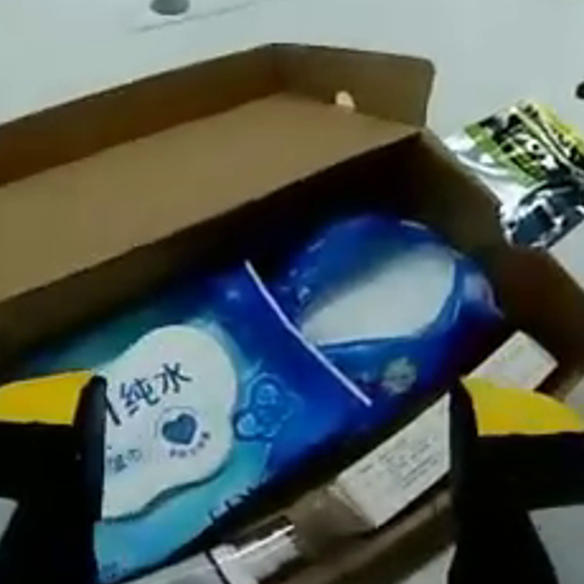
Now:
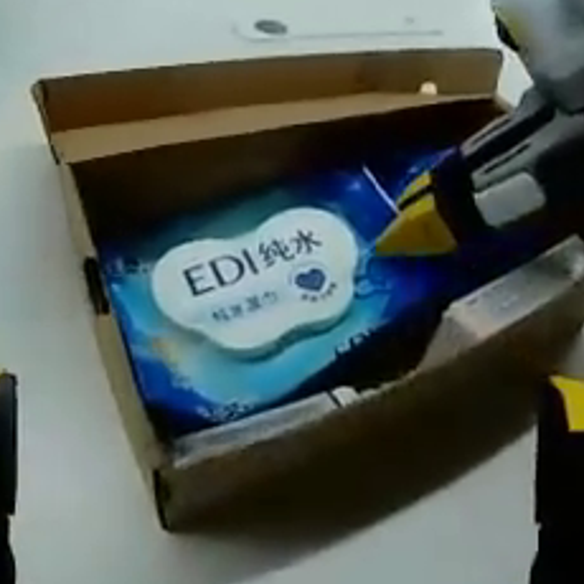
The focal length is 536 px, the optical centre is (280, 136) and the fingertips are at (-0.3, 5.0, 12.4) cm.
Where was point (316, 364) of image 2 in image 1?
[191, 530]
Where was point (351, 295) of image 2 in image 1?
[230, 442]
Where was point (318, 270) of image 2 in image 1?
[188, 416]
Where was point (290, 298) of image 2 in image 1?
[157, 455]
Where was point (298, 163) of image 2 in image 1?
[165, 271]
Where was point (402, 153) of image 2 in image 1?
[297, 235]
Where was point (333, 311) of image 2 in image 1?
[208, 467]
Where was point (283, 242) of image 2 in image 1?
[146, 381]
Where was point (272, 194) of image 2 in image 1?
[136, 313]
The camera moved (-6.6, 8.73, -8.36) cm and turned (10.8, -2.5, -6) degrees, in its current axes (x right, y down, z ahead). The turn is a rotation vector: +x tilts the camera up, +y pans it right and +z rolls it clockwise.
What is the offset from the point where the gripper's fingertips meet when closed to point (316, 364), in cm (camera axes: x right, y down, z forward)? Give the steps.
In image 1: (191, 530)
Lens distortion: too large to triangulate
Depth ≈ 23.3 cm
Right of the camera ≈ 1.7 cm
Down from the camera ≈ 10.6 cm
From the fingertips = (right, down, depth) − fingertips = (1.7, 10.6, 23.3) − (-0.3, 5.0, 12.4) = (2.0, 5.6, 10.9) cm
Would the fingertips close on that exact spot? no
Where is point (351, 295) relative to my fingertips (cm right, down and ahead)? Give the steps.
In image 1: (230, 442)
Lens distortion: too large to triangulate
Depth ≈ 26.0 cm
Right of the camera ≈ 3.6 cm
Down from the camera ≈ 8.0 cm
From the fingertips = (right, down, depth) − fingertips = (3.6, 8.0, 26.0) − (-0.3, 5.0, 12.4) = (3.9, 3.0, 13.6) cm
Would the fingertips close on that exact spot? no
